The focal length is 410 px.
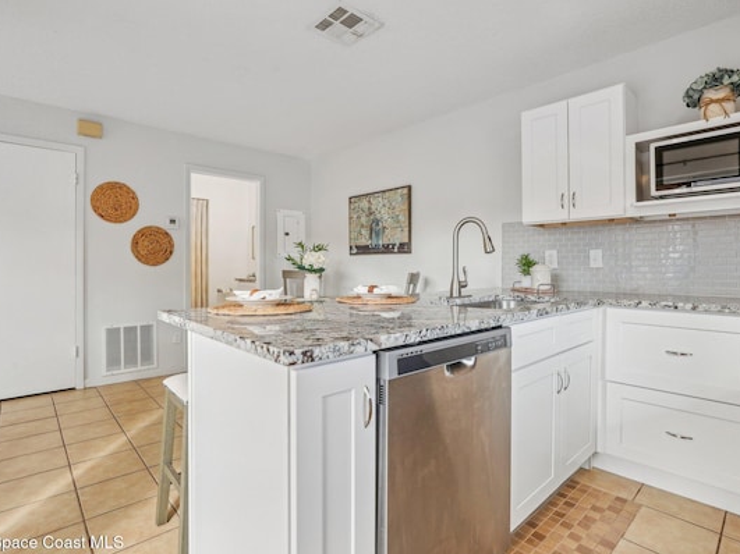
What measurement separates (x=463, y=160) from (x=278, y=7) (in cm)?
188

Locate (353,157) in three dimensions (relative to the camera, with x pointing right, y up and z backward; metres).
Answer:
(-0.18, 1.32, -4.52)

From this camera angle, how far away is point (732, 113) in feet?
6.27

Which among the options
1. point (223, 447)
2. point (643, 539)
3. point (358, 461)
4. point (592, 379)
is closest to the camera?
point (358, 461)

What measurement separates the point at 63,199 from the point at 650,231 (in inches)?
173

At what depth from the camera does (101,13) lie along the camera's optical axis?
7.11 ft

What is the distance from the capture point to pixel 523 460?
1.51m

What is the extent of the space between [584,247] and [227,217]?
5.03 meters

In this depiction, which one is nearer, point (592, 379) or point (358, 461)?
point (358, 461)

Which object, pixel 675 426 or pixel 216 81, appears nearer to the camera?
pixel 675 426

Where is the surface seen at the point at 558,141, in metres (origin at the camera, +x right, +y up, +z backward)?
(1.16, 0.84, -2.48)

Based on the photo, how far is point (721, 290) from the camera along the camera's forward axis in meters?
2.15

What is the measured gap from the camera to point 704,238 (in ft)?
7.25

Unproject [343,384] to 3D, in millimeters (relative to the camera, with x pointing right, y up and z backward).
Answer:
(-58, -239, -912)

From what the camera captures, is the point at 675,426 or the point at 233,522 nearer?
the point at 233,522

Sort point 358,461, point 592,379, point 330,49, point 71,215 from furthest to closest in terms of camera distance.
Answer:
1. point 71,215
2. point 330,49
3. point 592,379
4. point 358,461

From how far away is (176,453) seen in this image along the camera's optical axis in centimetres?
233

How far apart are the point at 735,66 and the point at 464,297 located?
190 cm

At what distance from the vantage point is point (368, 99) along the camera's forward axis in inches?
129

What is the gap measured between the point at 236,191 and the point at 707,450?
19.7ft

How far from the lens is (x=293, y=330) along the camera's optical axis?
3.55 feet

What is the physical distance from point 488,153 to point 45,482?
344 cm

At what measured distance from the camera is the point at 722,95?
1.93m
